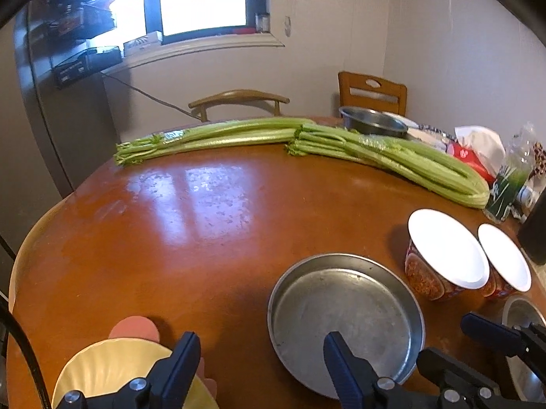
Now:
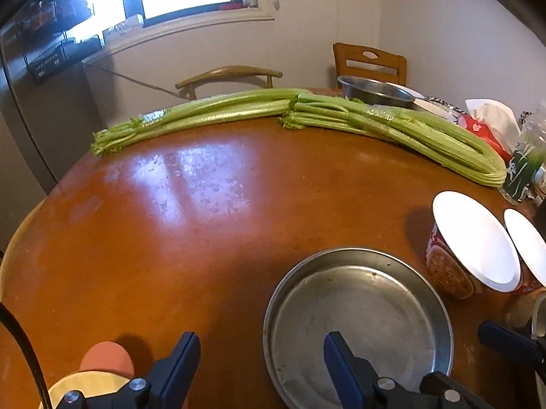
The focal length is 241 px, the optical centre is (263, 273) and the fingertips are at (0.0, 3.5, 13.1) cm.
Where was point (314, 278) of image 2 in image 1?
[308, 277]
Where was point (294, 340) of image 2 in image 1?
[291, 324]
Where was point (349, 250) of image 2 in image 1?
[338, 255]
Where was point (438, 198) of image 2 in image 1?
[415, 215]
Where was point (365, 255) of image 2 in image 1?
[350, 260]
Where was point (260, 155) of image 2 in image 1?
[267, 177]
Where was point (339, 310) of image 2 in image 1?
[329, 303]
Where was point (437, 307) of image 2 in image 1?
[412, 304]
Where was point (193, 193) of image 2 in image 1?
[209, 206]
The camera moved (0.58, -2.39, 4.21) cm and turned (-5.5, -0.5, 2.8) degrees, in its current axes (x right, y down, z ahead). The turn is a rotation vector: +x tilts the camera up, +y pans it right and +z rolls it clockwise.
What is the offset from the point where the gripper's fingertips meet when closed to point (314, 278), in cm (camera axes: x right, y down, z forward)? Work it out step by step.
Match in image 1: (308, 277)
Lens distortion: small
Without the rotation = (308, 277) rotated by (5.5, 0.5, -2.8) degrees = (310, 252)
Disparity in y = 252 - 278 = -26 px
Pixels from centre = 252 - 273 = -21 px
Depth = (focal length × move down - pixels from centre × move ahead) / disparity = (241 × (-2.39) - (-21) × 4.21) / (-26) = (-575.99 - (-88.41)) / (-26) = -487.58 / (-26) = 18.8 cm
Right of the camera = (x - centre x) × depth / focal length = (314 - 263) × 18.8 / 241 = 4.0 cm
Down from the camera = (y - centre y) × depth / focal length = (278 - 273) × 18.8 / 241 = 0.4 cm
Offset = (right, down, depth) - fingertips = (4.0, 0.4, 18.8) - (0.0, 3.5, 13.1) = (4.0, -3.1, 5.7) cm
Would closing now pinch that exact spot? no
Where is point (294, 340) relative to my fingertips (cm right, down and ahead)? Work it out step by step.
Match in image 1: (291, 324)
Lens distortion: small
Without the rotation = (291, 324) rotated by (5.5, 0.5, -2.8) degrees = (295, 299)
Disparity in y = 299 - 340 = -41 px
Pixels from centre = 299 - 273 = 26 px
Depth = (focal length × move down - pixels from centre × move ahead) / disparity = (241 × (-2.39) - 26 × 4.21) / (-41) = (-575.99 - 109.46) / (-41) = -685.45 / (-41) = 16.7 cm
Right of the camera ≈ 2.2 cm
Down from the camera ≈ 4.8 cm
Offset = (right, down, depth) - fingertips = (2.2, 4.8, 16.7) - (0.0, 3.5, 13.1) = (2.2, 1.3, 3.6) cm
Would closing now pinch that exact spot? no
